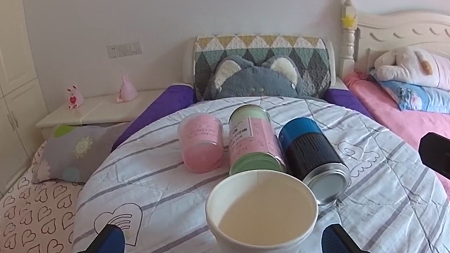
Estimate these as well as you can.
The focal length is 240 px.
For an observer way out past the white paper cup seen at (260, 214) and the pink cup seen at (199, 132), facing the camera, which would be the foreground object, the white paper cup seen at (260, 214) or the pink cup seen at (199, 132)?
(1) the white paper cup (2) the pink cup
(2) the pink cup
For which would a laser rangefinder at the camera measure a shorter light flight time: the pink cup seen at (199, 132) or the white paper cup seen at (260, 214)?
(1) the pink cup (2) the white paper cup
(2) the white paper cup
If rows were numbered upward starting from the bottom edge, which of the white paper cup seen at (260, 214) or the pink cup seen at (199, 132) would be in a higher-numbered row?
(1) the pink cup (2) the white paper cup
(1) the pink cup
